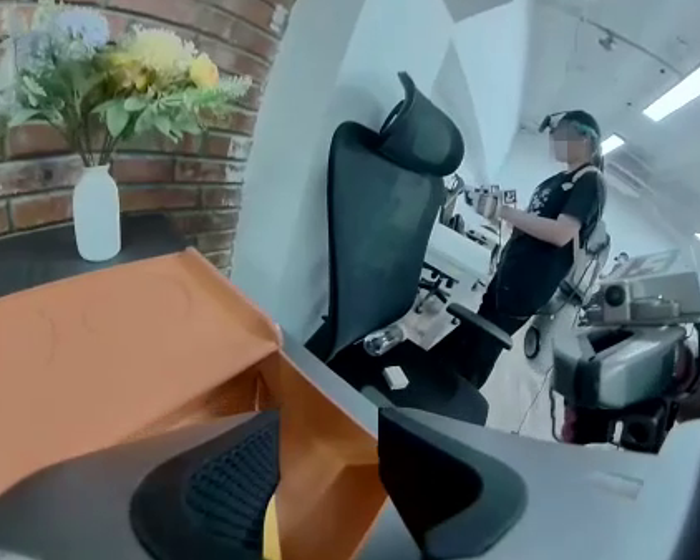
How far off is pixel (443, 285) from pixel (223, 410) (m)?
2.382
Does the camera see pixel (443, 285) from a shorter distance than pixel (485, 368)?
No
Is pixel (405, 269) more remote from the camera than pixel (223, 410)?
Yes
